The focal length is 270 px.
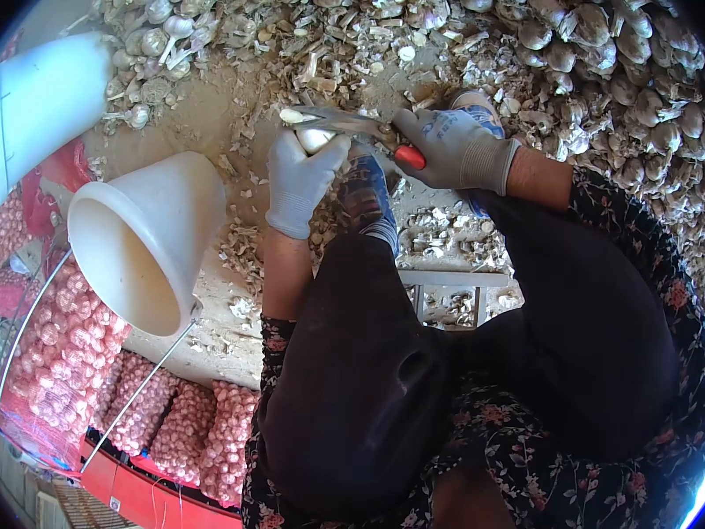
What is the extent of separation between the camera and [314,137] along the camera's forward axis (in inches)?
10.20

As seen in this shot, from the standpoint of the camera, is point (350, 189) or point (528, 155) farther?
point (350, 189)

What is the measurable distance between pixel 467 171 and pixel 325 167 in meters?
0.14

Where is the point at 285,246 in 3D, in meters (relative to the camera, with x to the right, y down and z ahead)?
(-0.070, -0.019, 0.280)

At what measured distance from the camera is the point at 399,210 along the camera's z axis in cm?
50.5

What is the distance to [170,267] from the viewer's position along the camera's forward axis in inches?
11.77

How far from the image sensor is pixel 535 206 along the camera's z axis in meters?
0.22

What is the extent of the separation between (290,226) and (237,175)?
29.9 cm

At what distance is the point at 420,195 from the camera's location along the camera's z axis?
480 mm

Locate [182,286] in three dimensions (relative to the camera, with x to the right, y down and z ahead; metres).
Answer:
(-0.243, 0.030, 0.333)

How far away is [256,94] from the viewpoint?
376 millimetres

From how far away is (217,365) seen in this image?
3.539 feet

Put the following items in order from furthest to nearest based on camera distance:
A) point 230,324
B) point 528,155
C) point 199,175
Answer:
point 230,324 → point 199,175 → point 528,155

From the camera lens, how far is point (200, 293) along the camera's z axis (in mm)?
740

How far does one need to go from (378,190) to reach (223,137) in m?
0.31

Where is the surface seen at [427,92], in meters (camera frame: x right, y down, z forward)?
(0.118, -0.273, 0.355)

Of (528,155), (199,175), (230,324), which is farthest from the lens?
(230,324)

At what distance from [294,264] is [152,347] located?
1.38m

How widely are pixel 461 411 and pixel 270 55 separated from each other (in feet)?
1.79

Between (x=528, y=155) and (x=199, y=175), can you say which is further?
(x=199, y=175)

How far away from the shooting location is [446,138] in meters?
0.23

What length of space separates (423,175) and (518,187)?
10.0 cm
